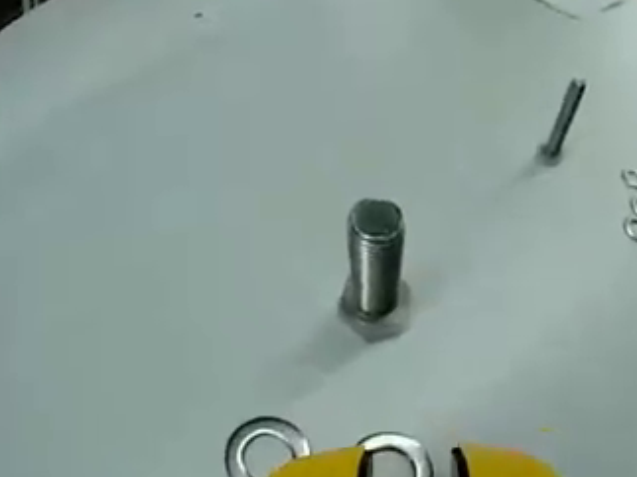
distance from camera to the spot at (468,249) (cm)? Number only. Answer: 20.4
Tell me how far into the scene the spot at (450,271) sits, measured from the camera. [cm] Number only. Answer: 19.8
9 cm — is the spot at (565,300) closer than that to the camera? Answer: Nope
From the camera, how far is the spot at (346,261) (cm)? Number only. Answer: 20.7
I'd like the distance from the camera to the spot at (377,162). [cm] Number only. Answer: 24.5
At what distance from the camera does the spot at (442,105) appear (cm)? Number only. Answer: 27.5
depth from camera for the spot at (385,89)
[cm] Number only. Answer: 29.1
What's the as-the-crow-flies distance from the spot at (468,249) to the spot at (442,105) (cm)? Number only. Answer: 12.3
